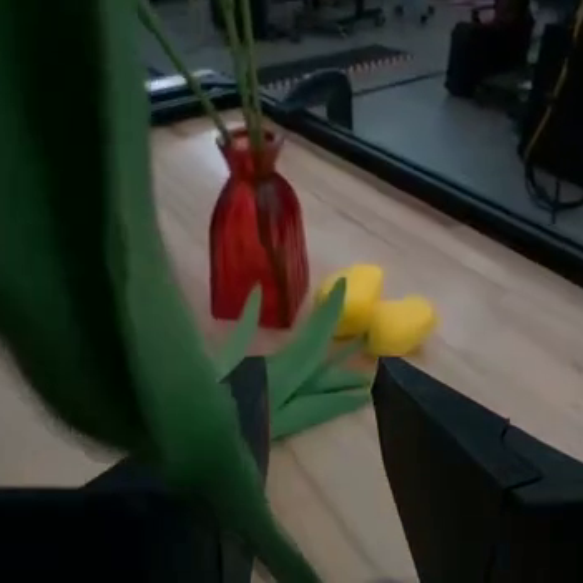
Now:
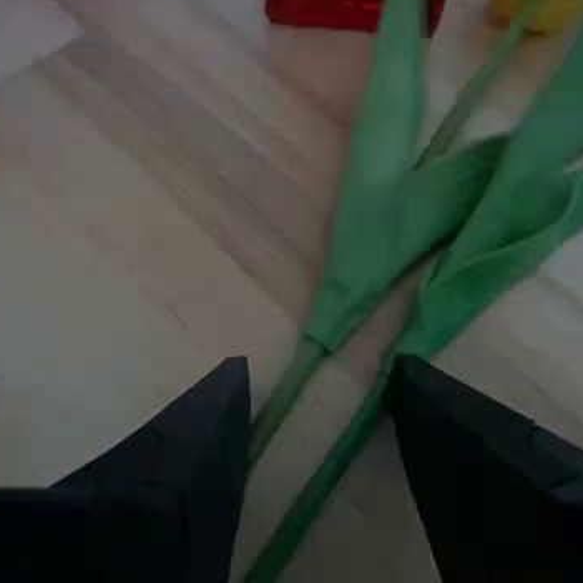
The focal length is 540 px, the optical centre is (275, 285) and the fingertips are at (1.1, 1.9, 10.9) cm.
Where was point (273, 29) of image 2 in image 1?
[213, 320]
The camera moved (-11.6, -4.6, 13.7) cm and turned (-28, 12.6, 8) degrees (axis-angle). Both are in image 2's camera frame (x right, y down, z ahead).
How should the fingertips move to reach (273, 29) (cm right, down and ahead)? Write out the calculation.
In image 1: (213, 320)
Lens distortion: small
Without the rotation = (213, 320) rotated by (28, -12.6, -8) degrees = (59, 55)
Parallax in x = 59 − 273 = -214 px
Pixels from centre = 59 − 275 = -216 px
Depth = (focal length × move right − pixels from centre × move ahead) / parallax = (540 × (-11.6) − (-216) × 13.7) / (-214) = (-6264 − (-2959.2)) / (-214) = -3304.8 / (-214) = 15.4 cm
Right of the camera = (x − centre x) × depth / focal length = (273 − 275) × 15.4 / 540 = -0.1 cm
Down from the camera = (y − centre y) × depth / focal length = (29 − 285) × 15.4 / 540 = -7.3 cm
Offset = (right, down, depth) − fingertips = (-0.1, -7.3, 15.4) − (1.1, 1.9, 10.9) = (-1.2, -9.2, 4.5) cm
Is that point where the fingertips would close? no
